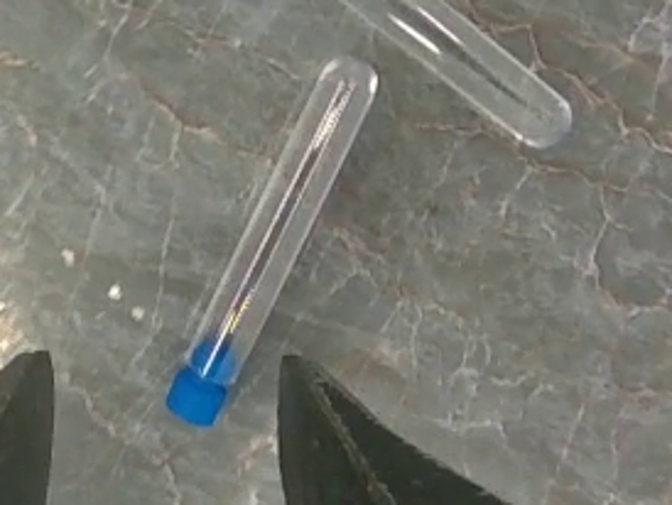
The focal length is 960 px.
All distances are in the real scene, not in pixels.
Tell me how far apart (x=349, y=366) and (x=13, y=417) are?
12.8 centimetres

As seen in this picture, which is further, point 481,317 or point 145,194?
point 481,317

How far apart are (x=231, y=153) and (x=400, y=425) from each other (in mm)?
79

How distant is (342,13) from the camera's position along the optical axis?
8.11 inches

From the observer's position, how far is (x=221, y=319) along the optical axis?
0.217 m

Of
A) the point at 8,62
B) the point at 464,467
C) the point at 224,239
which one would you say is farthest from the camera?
the point at 464,467

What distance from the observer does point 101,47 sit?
0.198 metres

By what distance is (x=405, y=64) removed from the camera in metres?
0.212

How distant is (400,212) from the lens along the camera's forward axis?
0.222 metres

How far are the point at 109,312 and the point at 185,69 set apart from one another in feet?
0.189

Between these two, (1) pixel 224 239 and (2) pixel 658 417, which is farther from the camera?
(2) pixel 658 417

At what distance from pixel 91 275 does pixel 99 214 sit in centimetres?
1.4

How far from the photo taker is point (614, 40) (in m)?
0.220

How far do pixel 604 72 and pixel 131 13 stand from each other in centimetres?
10.4

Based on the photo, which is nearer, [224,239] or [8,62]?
[8,62]

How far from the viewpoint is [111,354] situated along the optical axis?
0.715 feet

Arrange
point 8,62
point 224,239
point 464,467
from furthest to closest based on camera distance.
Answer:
point 464,467, point 224,239, point 8,62

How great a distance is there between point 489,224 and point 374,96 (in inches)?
1.60

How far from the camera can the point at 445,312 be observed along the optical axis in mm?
231

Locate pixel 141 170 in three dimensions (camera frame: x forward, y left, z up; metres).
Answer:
(0.207, 0.043, 0.018)

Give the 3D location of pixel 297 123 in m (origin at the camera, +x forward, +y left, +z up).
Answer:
(0.207, 0.009, 0.028)

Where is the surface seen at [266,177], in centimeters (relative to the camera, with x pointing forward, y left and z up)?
(21.4, 1.6, 1.7)

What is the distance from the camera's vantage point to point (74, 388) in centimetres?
21.9
